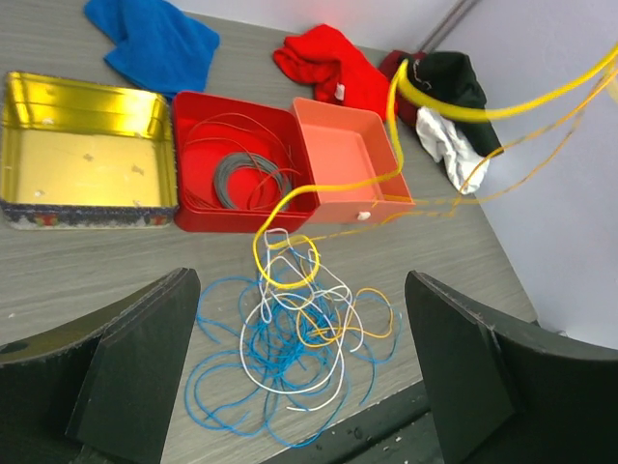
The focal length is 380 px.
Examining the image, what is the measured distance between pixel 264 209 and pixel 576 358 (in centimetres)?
50.9

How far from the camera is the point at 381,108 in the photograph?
76.1cm

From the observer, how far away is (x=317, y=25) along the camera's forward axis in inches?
30.92

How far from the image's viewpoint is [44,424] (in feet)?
0.205

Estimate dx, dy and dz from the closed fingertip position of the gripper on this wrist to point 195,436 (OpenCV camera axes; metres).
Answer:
(-0.115, 0.192, 0.241)

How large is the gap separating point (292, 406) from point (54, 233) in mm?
332

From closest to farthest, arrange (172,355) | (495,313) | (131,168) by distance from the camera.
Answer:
(495,313), (172,355), (131,168)

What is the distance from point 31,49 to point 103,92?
132mm

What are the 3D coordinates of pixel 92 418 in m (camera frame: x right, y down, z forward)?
(-0.044, 0.037, 0.075)

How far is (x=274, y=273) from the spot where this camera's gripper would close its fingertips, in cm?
37.3

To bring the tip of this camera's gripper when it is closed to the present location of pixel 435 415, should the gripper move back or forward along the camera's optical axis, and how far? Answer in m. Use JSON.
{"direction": "back", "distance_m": 0.034}

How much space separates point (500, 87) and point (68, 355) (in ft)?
3.085

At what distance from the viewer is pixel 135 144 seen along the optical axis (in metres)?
0.499

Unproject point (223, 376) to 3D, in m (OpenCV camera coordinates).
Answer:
(-0.098, 0.162, 0.429)

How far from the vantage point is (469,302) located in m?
0.104

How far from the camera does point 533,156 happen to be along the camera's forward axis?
2.545 feet

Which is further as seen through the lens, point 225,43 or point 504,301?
point 504,301

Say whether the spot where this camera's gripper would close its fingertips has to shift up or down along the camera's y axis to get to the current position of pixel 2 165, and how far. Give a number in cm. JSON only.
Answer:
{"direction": "up", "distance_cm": 8.6}

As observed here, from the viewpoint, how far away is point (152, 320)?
4.11 inches

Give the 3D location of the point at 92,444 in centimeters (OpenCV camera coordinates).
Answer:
(-4.4, 4.3, 7.6)

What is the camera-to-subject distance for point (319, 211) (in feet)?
1.800

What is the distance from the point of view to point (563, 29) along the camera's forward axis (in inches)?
27.82

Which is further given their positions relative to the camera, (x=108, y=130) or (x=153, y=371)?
(x=108, y=130)

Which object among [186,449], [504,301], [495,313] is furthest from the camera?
[504,301]

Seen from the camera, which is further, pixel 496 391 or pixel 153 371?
pixel 153 371

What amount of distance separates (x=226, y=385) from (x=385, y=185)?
42.7 cm

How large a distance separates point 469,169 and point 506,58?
255 mm
